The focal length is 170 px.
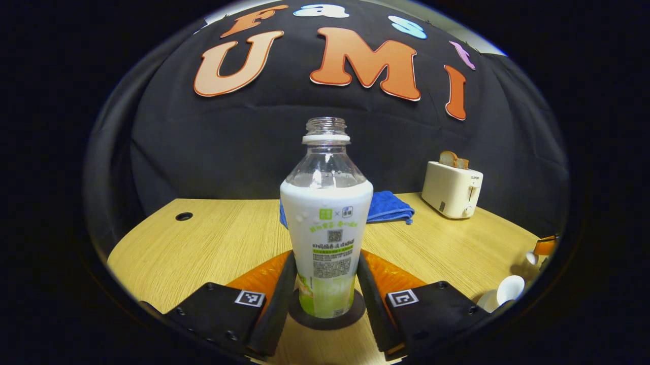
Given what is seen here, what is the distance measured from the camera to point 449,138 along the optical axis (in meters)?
0.478

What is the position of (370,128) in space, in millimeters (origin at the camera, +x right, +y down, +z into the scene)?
(131, -183, 424)

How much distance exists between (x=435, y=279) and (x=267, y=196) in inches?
18.08

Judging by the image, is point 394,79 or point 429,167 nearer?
point 394,79

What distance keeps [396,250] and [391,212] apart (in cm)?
12.3

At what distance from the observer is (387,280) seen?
3.33 inches

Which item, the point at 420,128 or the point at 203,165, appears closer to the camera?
the point at 203,165

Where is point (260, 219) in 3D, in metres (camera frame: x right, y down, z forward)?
(-0.149, 0.089, 0.346)

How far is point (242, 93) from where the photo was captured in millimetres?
331

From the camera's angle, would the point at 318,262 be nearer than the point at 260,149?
Yes

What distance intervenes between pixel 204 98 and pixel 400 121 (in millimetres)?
603

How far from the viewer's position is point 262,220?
34.2cm

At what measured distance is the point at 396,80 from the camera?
369 millimetres

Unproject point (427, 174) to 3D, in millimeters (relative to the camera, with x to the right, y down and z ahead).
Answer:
(363, -42, 491)

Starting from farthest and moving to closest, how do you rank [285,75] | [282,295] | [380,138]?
[380,138] > [285,75] > [282,295]

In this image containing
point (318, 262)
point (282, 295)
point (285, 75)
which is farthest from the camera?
point (285, 75)

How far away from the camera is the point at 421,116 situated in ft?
1.446

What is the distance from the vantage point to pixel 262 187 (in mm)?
438

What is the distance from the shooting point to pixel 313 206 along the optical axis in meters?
0.082

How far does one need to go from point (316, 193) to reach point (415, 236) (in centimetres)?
30.3

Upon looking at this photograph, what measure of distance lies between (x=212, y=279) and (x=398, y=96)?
65.2cm

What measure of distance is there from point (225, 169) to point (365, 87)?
18.67 inches

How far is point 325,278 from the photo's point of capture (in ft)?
0.327
